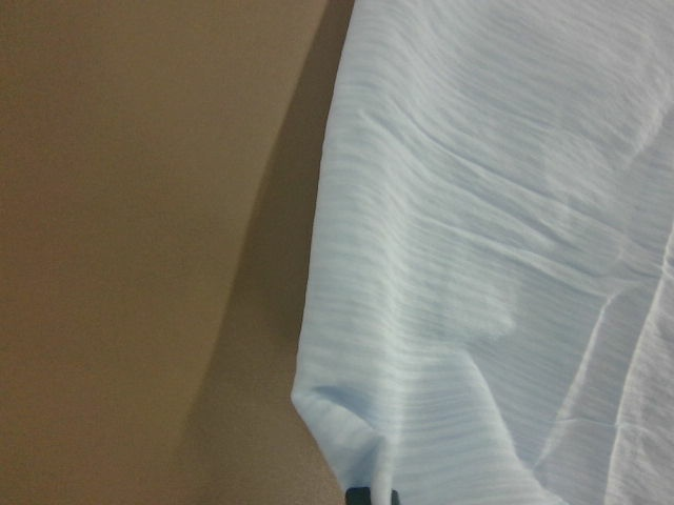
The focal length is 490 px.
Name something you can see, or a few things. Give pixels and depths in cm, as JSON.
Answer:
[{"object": "shirt", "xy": [496, 262], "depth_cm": 22.0}]

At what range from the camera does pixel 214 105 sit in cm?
19.1

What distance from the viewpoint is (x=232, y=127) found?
19.3 cm

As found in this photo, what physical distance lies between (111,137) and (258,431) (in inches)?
5.08

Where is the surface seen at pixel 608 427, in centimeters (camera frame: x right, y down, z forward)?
(13.1, 8.3, 23.6)

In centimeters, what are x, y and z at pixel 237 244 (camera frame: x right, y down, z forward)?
(-4.0, -0.4, 19.5)

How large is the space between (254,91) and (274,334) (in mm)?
98

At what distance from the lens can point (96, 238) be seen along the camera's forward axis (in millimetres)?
184

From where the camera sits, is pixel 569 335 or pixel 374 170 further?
pixel 569 335

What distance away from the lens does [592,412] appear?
0.765 feet

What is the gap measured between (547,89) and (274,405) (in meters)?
0.184

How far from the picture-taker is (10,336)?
0.588 feet

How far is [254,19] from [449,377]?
0.168m

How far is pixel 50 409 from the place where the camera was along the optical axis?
0.601ft

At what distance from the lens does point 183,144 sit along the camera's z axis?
0.189m

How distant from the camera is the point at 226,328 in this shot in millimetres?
196

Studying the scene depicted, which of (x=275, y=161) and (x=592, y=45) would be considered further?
(x=592, y=45)
